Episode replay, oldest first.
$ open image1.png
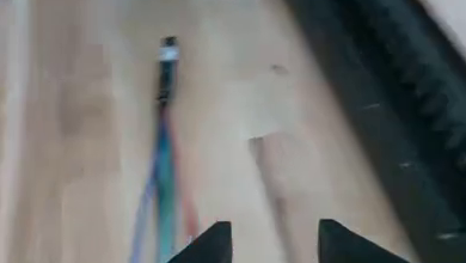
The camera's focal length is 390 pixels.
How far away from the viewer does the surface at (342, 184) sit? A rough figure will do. about 25 cm
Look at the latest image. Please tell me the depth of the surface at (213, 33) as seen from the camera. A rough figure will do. about 33 cm
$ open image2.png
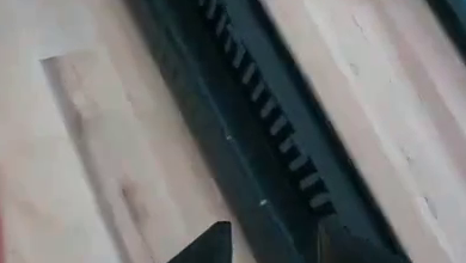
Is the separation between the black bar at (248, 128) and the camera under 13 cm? no
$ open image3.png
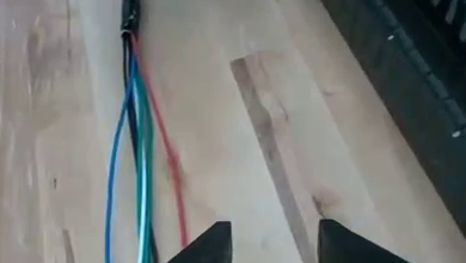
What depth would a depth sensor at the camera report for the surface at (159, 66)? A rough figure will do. about 26 cm
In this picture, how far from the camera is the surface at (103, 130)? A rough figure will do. about 24 cm
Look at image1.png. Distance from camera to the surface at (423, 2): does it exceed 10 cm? yes
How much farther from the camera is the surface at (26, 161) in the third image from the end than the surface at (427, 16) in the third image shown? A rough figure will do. 5 cm
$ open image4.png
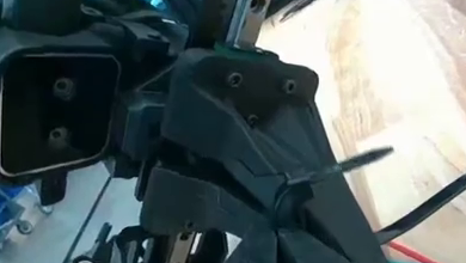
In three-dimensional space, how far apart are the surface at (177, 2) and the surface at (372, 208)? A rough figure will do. about 11 cm
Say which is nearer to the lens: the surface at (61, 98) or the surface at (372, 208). the surface at (61, 98)
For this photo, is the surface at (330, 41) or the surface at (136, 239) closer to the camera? the surface at (136, 239)
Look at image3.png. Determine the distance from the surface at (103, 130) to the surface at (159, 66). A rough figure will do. about 5 cm
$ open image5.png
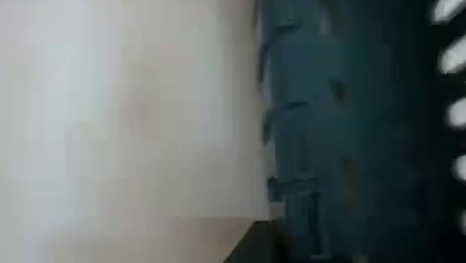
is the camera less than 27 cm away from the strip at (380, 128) yes
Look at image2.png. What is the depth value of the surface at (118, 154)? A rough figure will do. about 25 cm
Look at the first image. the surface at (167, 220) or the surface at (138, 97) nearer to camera the surface at (167, 220)
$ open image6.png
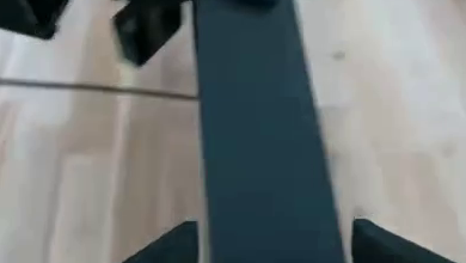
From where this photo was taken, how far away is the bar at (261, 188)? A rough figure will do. about 14 cm
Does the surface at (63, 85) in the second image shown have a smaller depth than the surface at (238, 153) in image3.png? no
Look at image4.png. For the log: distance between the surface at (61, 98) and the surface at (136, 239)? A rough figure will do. about 8 cm
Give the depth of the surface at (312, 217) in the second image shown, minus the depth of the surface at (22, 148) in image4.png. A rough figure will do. 13 cm
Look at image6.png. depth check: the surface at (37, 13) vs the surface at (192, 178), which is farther the surface at (192, 178)
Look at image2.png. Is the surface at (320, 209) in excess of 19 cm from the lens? yes
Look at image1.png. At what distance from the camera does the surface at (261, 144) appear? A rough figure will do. about 27 cm
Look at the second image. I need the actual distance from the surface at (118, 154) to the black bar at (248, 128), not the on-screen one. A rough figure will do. about 9 cm
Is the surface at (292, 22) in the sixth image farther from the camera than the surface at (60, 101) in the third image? no
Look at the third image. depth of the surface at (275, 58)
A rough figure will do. about 24 cm
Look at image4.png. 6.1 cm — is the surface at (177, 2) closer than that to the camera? no
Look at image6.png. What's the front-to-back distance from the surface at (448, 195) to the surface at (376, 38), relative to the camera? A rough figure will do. about 10 cm
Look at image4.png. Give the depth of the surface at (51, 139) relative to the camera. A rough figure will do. about 12 cm
